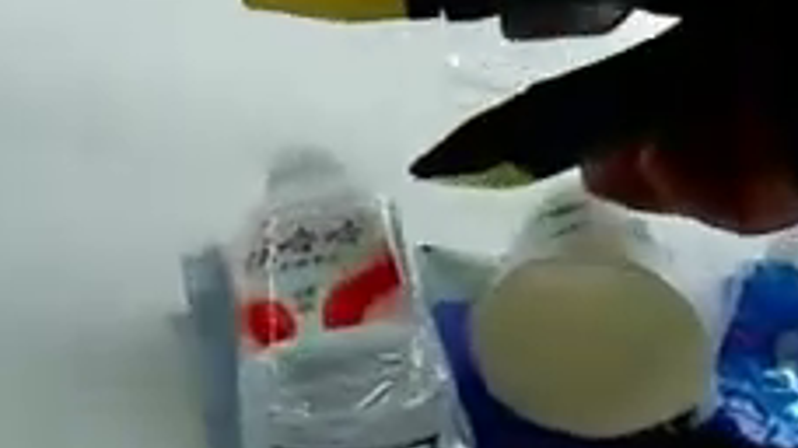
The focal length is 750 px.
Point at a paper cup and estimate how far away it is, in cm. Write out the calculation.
Pixel: (593, 334)
Endpoints: (545, 426), (656, 244)
Apparent size = sqrt((656 - 545)**2 + (426 - 244)**2) = 213 px
True size ~ 6.8 cm
Depth = focal length * true size / apparent size = 750 * 6.8 / 213 = 23.9 cm
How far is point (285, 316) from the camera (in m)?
0.179
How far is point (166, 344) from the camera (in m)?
0.219
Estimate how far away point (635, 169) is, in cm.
21.3
